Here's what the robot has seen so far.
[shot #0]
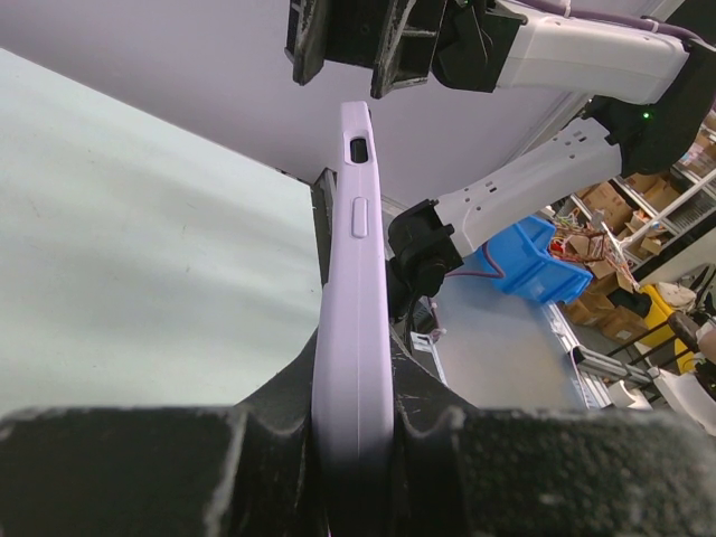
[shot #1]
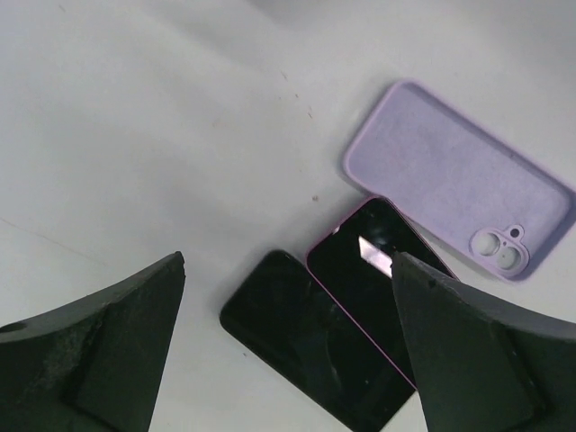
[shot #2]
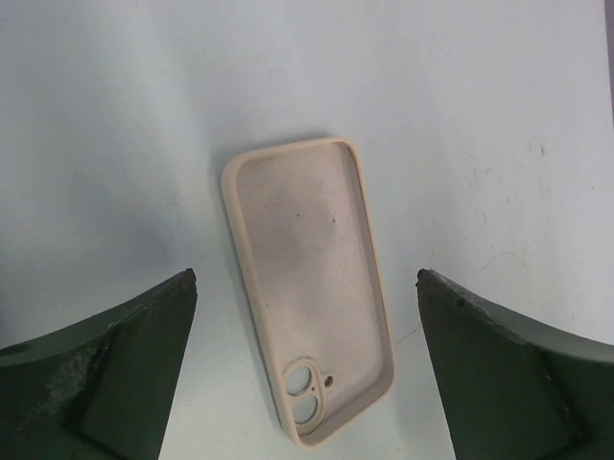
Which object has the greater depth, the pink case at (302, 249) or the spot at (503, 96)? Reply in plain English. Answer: The spot at (503, 96), I'd say.
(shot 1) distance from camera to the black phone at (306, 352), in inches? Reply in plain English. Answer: Its depth is about 9.8 inches.
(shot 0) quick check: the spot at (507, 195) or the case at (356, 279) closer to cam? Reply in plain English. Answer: The case at (356, 279) is nearer the lens.
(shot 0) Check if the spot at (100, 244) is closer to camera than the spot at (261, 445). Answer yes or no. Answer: no
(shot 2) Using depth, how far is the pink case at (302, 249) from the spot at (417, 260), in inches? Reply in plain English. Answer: Best guess: 3.5 inches.
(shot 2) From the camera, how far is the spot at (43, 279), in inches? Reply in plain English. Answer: Roughly 5.0 inches.
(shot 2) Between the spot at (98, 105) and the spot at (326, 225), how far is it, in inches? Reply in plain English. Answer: Somewhere around 4.4 inches.
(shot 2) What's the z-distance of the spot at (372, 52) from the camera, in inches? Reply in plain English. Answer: It's roughly 8.1 inches from the lens.
